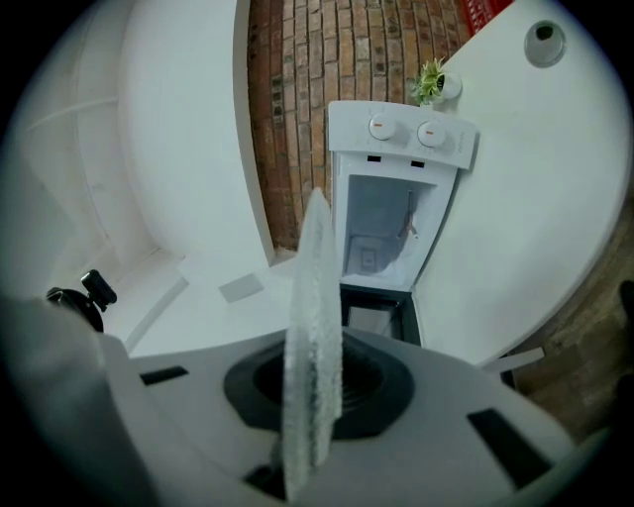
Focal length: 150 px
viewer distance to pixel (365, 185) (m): 0.502
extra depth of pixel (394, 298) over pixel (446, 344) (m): 0.173
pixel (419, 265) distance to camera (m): 0.333
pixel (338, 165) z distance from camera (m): 0.251
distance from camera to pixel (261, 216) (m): 0.691
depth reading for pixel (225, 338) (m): 0.633
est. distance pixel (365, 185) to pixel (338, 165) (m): 0.295
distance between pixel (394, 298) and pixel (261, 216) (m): 0.659
